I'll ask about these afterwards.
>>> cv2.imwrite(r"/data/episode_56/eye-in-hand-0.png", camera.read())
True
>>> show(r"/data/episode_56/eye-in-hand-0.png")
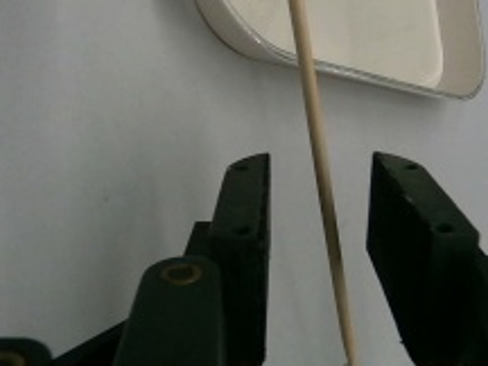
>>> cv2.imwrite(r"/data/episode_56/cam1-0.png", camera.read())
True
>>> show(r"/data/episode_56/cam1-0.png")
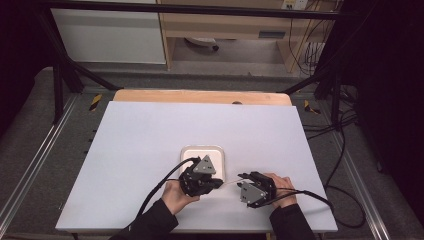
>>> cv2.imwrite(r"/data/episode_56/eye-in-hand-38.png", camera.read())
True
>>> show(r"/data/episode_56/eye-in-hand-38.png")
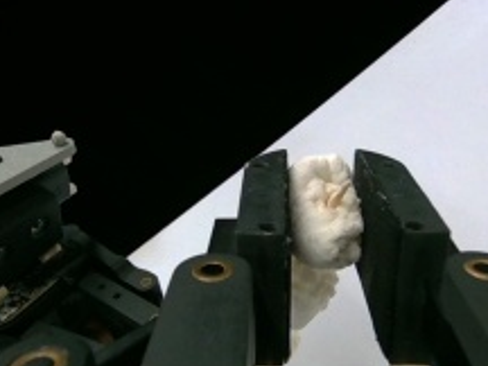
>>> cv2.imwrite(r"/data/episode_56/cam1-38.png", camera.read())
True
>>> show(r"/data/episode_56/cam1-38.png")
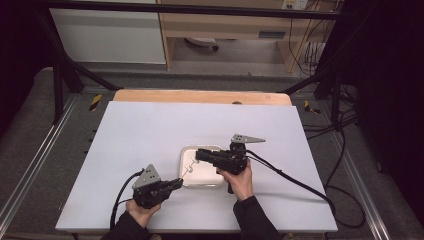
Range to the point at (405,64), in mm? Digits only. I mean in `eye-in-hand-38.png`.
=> 482
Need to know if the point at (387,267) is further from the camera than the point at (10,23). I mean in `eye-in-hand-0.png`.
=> No
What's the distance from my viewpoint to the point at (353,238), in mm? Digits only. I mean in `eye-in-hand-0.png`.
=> 170
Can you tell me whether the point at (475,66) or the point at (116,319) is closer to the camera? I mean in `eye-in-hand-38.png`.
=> point at (116,319)
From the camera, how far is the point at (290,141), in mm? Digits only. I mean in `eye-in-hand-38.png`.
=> 513
